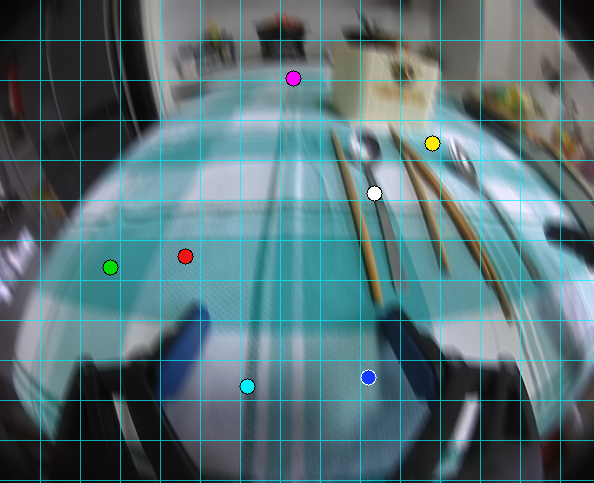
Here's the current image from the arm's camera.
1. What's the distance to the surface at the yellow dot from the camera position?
About 274 mm from the camera.
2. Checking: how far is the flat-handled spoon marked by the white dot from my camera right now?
I'd estimate 182 mm.
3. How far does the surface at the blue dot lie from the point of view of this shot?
The camera is 91 mm from the surface at the blue dot.
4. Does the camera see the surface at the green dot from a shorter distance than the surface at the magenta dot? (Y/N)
Y
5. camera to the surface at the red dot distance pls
The surface at the red dot sits about 140 mm away.
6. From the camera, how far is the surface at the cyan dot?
Approximately 90 mm.
